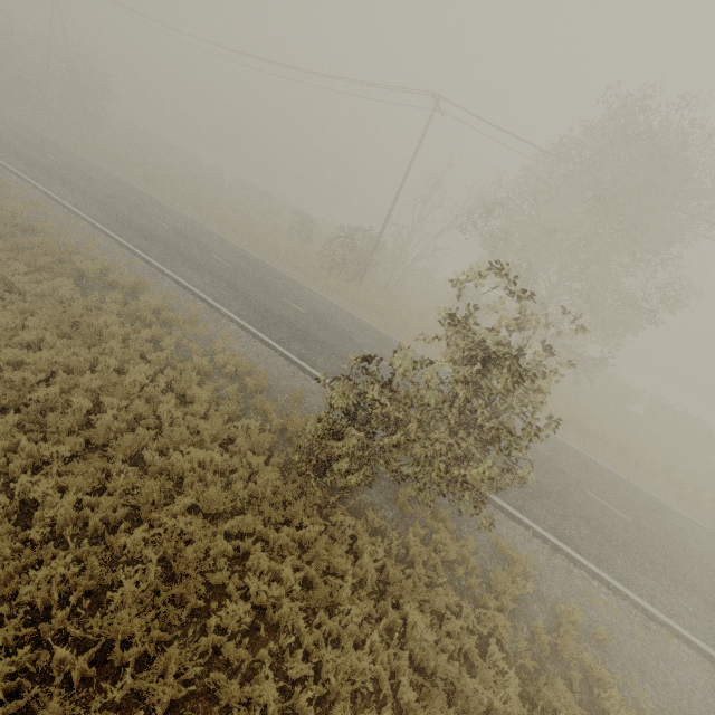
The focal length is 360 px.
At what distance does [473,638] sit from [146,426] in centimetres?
838

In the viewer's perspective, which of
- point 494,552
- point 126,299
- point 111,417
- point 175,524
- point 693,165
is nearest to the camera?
point 175,524

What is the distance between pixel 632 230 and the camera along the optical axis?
1639 centimetres

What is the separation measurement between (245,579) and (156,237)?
17.6 metres

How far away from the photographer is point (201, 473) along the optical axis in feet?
25.7

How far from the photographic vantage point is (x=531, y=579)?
8.24m

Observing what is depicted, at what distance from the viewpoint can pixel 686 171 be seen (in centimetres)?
1672

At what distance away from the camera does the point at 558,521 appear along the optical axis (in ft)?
35.7

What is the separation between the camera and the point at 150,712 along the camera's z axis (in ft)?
15.5

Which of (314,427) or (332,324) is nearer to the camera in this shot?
(314,427)

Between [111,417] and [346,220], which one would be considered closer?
[111,417]

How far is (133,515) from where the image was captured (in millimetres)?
6746

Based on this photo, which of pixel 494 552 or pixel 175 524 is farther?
pixel 494 552

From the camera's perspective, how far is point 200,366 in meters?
10.7

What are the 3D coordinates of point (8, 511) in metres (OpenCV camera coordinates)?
(-5.70, 2.51, 5.84)

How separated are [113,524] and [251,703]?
374 cm

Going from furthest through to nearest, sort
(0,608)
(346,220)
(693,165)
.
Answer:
(346,220) > (693,165) > (0,608)

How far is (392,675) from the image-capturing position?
20.1 ft

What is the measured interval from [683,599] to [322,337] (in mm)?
14127

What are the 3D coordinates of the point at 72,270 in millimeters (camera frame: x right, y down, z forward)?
(-9999, -3033, 12523)

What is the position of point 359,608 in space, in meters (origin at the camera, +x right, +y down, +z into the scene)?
(0.03, 4.67, 6.66)
